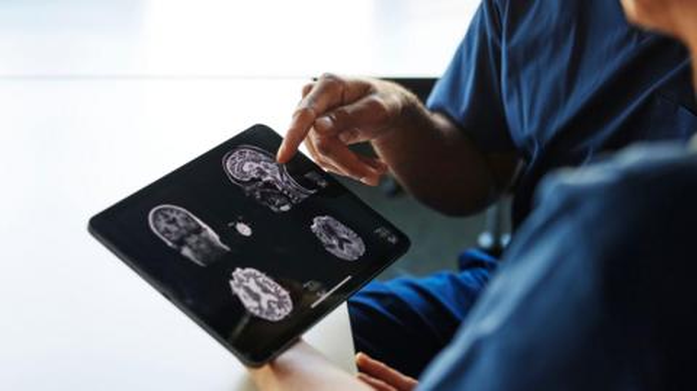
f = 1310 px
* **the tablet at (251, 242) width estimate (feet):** 0.8
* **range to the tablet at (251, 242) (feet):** 4.2
